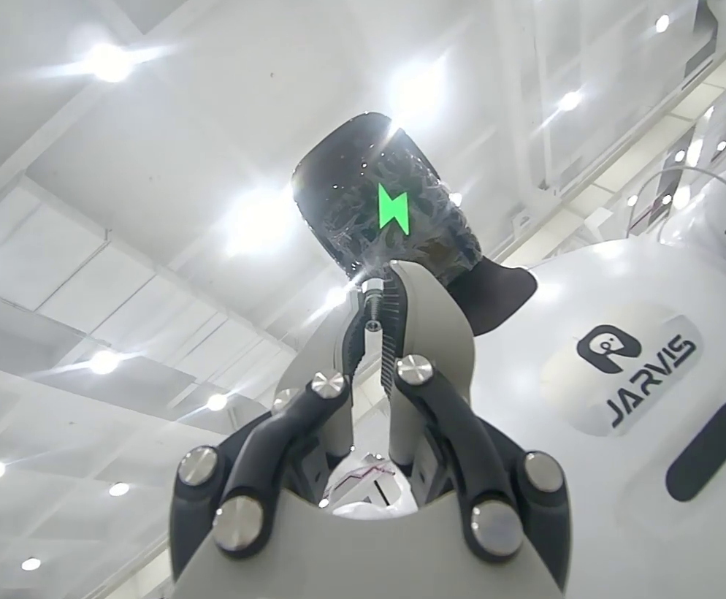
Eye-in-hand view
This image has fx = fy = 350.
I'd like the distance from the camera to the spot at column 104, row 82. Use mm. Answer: about 2984mm
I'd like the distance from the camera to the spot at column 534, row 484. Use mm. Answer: about 67mm
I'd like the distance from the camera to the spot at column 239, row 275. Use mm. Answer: about 4496mm
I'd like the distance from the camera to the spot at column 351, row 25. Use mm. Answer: about 3133mm
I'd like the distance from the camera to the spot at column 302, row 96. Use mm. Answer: about 3432mm
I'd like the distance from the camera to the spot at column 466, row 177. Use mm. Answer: about 4672mm
